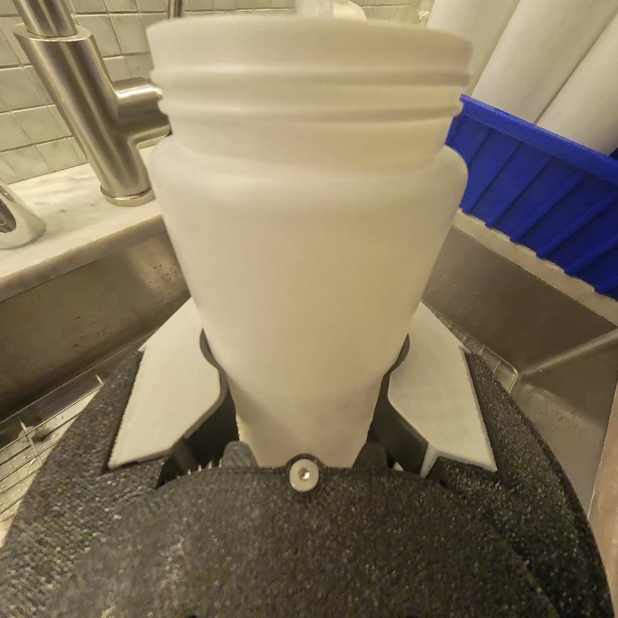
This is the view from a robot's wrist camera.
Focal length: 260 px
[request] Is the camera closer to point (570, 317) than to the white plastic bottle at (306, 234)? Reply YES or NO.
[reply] NO
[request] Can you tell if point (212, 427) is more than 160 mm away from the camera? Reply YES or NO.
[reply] NO
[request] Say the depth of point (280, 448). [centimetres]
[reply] That's 9.3 cm.
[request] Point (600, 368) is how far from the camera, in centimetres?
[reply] I'd estimate 28.6 cm.
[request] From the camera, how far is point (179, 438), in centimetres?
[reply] Maybe 6.1 cm.
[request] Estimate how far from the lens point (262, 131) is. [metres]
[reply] The camera is 0.036 m from point (262, 131).
